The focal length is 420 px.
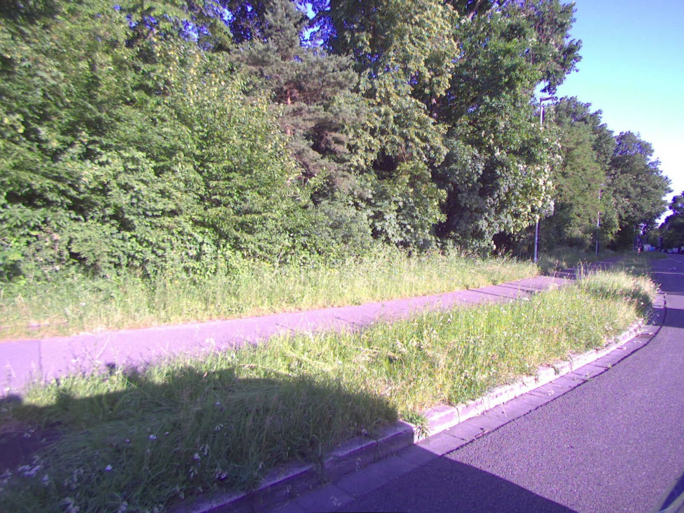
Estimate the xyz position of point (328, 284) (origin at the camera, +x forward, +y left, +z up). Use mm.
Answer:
(9610, 288, -597)

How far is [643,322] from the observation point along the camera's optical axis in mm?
8095

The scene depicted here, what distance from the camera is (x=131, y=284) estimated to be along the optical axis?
770 centimetres

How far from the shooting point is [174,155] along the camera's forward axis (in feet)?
27.9

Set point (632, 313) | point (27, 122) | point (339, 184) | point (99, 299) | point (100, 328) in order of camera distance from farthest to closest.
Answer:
point (339, 184) > point (632, 313) > point (27, 122) > point (99, 299) > point (100, 328)

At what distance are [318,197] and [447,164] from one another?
5.36 m

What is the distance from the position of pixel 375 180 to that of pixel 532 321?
10.7 metres

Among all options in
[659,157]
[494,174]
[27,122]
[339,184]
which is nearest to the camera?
[27,122]

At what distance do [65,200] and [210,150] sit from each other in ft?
9.92

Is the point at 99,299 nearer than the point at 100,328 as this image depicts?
No

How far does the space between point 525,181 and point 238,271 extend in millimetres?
12901

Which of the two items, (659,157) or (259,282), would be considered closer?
(259,282)

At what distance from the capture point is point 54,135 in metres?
7.16

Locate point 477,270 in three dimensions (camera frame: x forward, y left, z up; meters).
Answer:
(14.70, -4.76, -0.47)

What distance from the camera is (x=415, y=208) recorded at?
15194mm

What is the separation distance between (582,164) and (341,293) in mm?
46213

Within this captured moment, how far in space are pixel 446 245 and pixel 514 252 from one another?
9.00 meters

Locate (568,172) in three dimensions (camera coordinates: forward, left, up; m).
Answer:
(50.52, -27.76, 9.82)

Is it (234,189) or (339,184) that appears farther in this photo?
(339,184)

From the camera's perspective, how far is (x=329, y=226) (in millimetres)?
10902

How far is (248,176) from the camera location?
931 cm

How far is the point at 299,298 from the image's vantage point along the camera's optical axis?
856 cm

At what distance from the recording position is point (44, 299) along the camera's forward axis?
22.2ft
